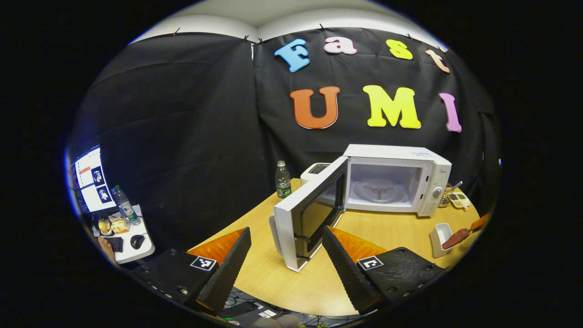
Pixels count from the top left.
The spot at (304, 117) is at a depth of 82.6 centimetres.
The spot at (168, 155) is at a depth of 58.2 centimetres.
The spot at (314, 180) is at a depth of 29.7 centimetres.
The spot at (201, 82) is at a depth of 59.5 centimetres.
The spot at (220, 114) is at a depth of 73.0 centimetres.
